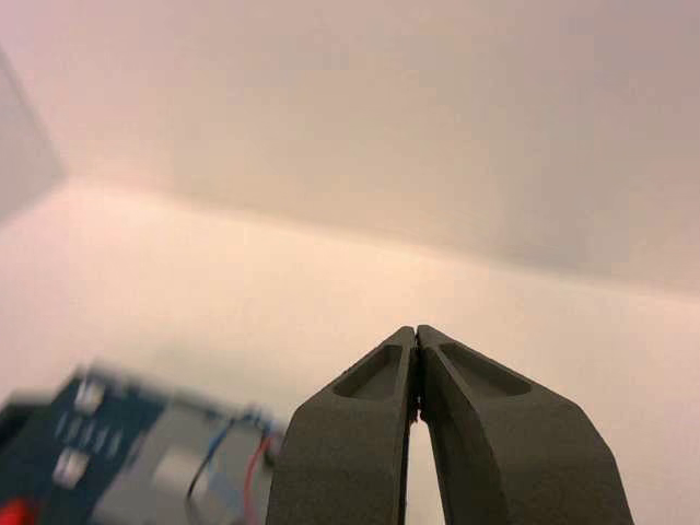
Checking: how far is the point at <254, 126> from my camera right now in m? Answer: 0.640 m
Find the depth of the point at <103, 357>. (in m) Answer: 0.580 m
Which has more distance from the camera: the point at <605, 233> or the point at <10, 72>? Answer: The point at <10, 72>
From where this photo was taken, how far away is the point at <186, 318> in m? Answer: 0.613 m
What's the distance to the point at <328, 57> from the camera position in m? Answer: 0.534 m
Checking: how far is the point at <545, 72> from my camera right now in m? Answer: 0.455 m
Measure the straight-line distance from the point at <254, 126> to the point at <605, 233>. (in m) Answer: 0.475 m
